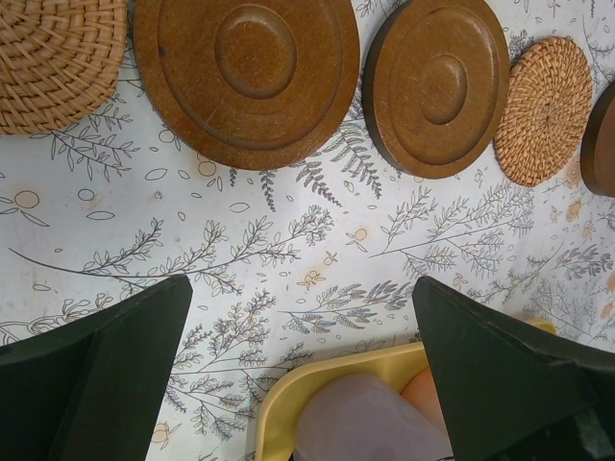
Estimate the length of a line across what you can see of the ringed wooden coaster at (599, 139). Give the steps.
Physical size ≈ 8.3 cm
Opposite edges: (597, 100), (597, 194)
Apparent size = 194 - 100 = 94 px
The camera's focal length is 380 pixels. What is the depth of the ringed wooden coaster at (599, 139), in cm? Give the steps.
Distance = focal length · physical size / apparent size = 380 · 8.3 / 94 = 33.6 cm
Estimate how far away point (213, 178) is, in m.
0.19
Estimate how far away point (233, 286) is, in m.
0.21
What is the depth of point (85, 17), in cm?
14.5
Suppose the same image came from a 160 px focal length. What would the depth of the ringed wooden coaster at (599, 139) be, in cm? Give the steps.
Distance = focal length · physical size / apparent size = 160 · 8.3 / 94 = 14.1 cm
